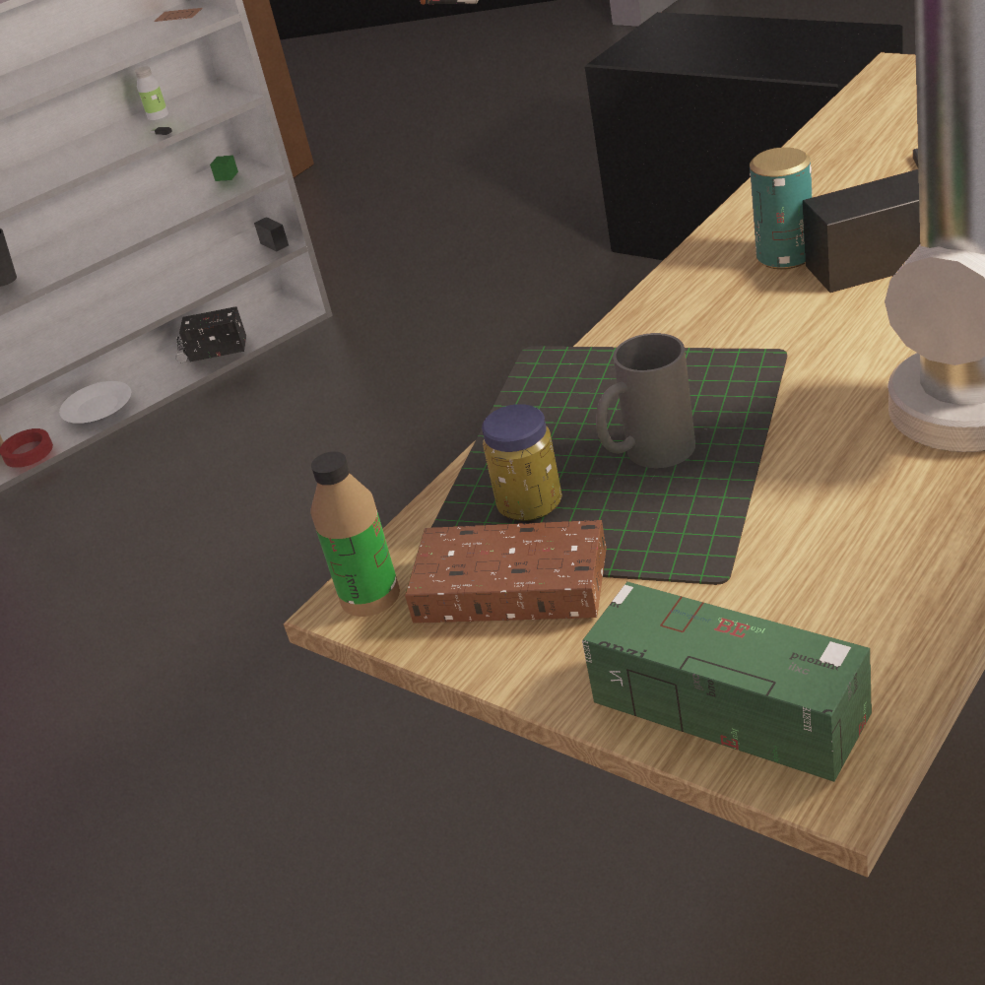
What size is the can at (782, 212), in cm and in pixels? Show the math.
Real size ~ 13.2 cm
Edge pixels: (779, 148), (785, 268)
Size in the image = sqrt((785 - 779)**2 + (268 - 148)**2) = 120 px
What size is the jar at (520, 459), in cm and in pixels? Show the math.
Real size ~ 10.7 cm
Edge pixels: (509, 405), (532, 519)
Size in the image = sqrt((532 - 509)**2 + (519 - 405)**2) = 116 px
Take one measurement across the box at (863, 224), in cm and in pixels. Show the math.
Real size ~ 10.5 cm
Edge pixels: (853, 186), (878, 279)
Size in the image = sqrt((878 - 853)**2 + (279 - 186)**2) = 96 px
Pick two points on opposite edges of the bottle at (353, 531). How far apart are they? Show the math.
Real size ~ 5.4 cm
Edge pixels: (320, 543), (380, 523)
Size in the image = sqrt((380 - 320)**2 + (543 - 523)**2) = 63 px
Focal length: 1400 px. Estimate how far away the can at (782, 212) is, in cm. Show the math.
Distance from the camera = focal length * real size / size in the image = 1400 * 13.2 / 120 = 154.0 cm
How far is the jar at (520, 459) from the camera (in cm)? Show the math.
Distance from the camera = focal length * real size / size in the image = 1400 * 10.7 / 116 = 129.1 cm
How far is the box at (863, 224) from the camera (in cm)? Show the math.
Distance from the camera = focal length * real size / size in the image = 1400 * 10.5 / 96 = 153.1 cm
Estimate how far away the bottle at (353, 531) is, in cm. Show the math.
Distance from the camera = focal length * real size / size in the image = 1400 * 5.4 / 63 = 120.0 cm
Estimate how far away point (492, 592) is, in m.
1.18
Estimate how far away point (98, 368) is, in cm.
302.8
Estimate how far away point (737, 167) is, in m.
2.79
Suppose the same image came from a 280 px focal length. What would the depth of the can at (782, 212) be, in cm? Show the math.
Distance from the camera = focal length * real size / size in the image = 280 * 13.2 / 120 = 30.8 cm
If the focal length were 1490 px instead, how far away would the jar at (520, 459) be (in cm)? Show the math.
Distance from the camera = focal length * real size / size in the image = 1490 * 10.7 / 116 = 137.4 cm
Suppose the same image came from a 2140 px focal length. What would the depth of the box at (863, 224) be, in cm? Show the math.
Distance from the camera = focal length * real size / size in the image = 2140 * 10.5 / 96 = 234.1 cm
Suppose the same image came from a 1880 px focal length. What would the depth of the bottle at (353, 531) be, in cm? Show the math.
Distance from the camera = focal length * real size / size in the image = 1880 * 5.4 / 63 = 161.1 cm
